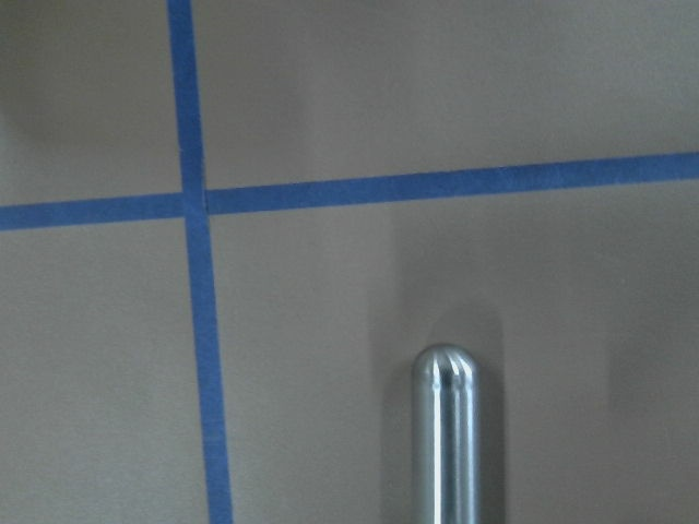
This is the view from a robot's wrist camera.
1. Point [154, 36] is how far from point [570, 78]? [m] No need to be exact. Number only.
0.16
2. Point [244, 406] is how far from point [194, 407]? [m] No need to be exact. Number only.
0.02
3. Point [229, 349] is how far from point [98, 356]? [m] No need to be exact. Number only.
0.06
